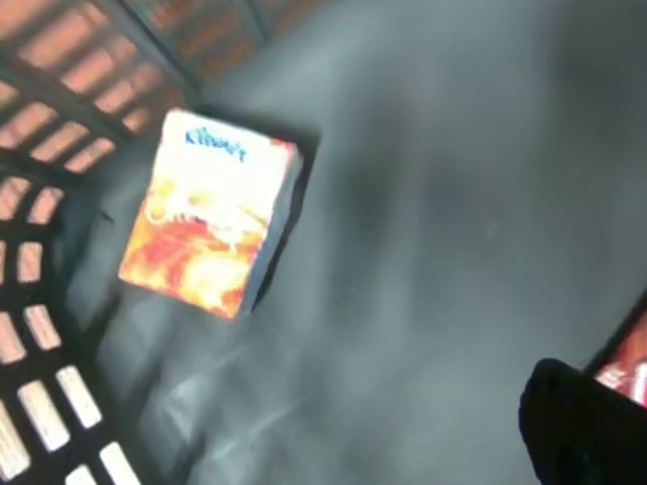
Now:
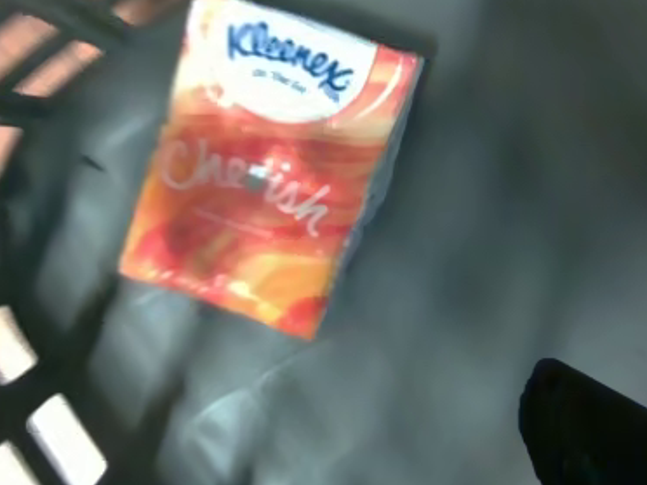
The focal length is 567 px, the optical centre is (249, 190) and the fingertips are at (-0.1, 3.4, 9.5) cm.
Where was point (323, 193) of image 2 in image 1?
[241, 224]
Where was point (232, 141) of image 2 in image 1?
[188, 194]
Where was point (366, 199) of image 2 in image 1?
[266, 227]
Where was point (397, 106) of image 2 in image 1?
[284, 172]
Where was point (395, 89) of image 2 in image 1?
[282, 162]
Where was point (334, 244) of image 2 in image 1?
[248, 256]
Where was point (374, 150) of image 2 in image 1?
[271, 198]
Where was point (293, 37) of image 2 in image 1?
[221, 134]
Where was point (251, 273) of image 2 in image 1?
[197, 274]
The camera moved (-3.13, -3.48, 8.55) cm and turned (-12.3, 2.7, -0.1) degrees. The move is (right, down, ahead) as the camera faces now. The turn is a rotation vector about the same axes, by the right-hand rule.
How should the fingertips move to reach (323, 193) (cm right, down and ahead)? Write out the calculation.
Match in image 1: (241, 224)
Lens distortion: small
Corrected for the turn = (241, 224) rotated by (12.3, -2.7, 0.1) degrees = (214, 101)
Shift in x = 214 - 323 = -109 px
Pixels from centre = 214 - 249 = -35 px
Depth = (focal length × move right - pixels from centre × move ahead) / shift = (567 × (-3.13) - (-35) × 8.55) / (-109) = (-1774.71 - (-299.25)) / (-109) = -1475.46 / (-109) = 13.5 cm
Right of the camera = (x - centre x) × depth / focal length = (323 - 249) × 13.5 / 567 = 1.8 cm
Down from the camera = (y - centre y) × depth / focal length = (193 - 190) × 13.5 / 567 = 0.1 cm
Offset = (right, down, depth) - fingertips = (1.8, 0.1, 13.5) - (-0.1, 3.4, 9.5) = (1.9, -3.3, 4.0) cm
Would closing now pinch that exact spot? no
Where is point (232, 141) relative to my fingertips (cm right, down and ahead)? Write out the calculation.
Match in image 1: (188, 194)
Lens distortion: small
Corrected for the turn = (188, 194) rotated by (12.3, -2.7, 0.1) degrees = (159, 70)
Shift in x = 159 - 232 = -73 px
Pixels from centre = 159 - 249 = -90 px
Depth = (focal length × move right - pixels from centre × move ahead) / shift = (567 × (-3.13) - (-90) × 8.55) / (-73) = (-1774.71 - (-769.5)) / (-73) = -1005.21 / (-73) = 13.8 cm
Right of the camera = (x - centre x) × depth / focal length = (232 - 249) × 13.8 / 567 = -0.4 cm
Down from the camera = (y - centre y) × depth / focal length = (141 - 190) × 13.8 / 567 = -1.2 cm
Offset = (right, down, depth) - fingertips = (-0.4, -1.2, 13.8) - (-0.1, 3.4, 9.5) = (-0.3, -4.6, 4.3) cm
Would closing now pinch that exact spot? no
